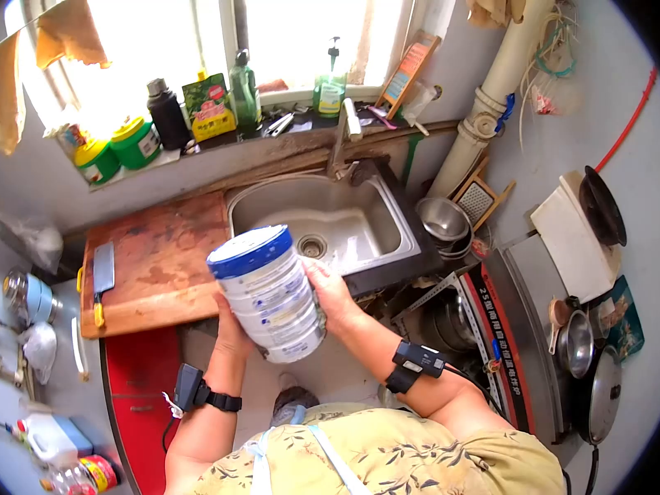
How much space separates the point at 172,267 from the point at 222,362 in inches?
16.11

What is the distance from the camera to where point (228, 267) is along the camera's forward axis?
0.985ft

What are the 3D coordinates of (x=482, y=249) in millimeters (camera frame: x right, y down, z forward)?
(681, 8, 983)

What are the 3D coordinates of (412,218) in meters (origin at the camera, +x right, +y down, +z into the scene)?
(0.281, -0.096, 0.824)

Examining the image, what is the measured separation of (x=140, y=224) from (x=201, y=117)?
392 mm

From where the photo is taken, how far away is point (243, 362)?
1.192 ft

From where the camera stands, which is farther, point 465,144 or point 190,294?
point 465,144

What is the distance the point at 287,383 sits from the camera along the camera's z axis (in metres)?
1.201

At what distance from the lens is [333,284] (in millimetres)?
375

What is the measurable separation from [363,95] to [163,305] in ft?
3.056

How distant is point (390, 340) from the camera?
0.323 metres

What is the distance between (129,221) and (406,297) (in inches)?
50.91

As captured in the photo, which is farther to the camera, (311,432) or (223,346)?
(223,346)

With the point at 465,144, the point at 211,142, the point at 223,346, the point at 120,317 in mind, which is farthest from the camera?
the point at 465,144

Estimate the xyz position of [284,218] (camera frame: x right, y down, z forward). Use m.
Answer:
(-0.169, -0.109, 0.924)

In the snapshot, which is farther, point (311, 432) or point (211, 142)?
point (211, 142)

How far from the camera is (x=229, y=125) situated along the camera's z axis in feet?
2.133

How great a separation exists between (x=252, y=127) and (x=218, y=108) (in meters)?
0.123

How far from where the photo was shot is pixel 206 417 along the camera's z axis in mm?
272

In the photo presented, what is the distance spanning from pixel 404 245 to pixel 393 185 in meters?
0.287

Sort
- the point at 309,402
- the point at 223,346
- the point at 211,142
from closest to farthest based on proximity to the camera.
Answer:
the point at 223,346
the point at 211,142
the point at 309,402

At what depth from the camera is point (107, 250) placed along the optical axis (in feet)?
1.837

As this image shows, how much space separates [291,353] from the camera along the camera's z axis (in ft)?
1.152
